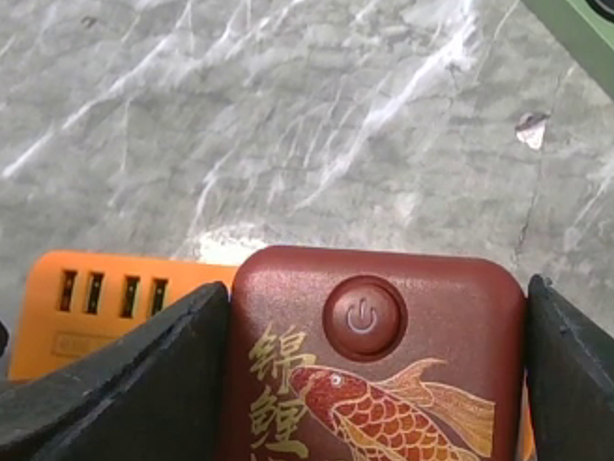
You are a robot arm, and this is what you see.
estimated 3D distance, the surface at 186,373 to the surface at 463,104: 0.151 m
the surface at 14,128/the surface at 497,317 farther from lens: the surface at 14,128
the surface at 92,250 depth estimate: 0.274 m
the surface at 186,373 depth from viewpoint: 0.123 m
